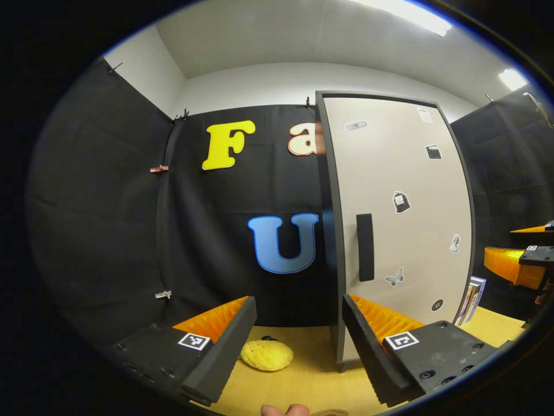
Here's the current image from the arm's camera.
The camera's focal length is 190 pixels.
deeper object, the point at (265,112) vs the cabinet seen at (398,231) = the point at (265,112)
depth order the point at (398,268) vs the point at (153,215) - farther = the point at (153,215)
measured depth of the point at (288,191) = 85.5cm
camera range to the point at (416,238) = 31.0cm
the point at (435,108) z distance from camera = 31.8cm
camera depth of the point at (248,117) = 93.0cm
the point at (248,117) ↔ the cabinet seen at (398,231) distance = 98.0cm
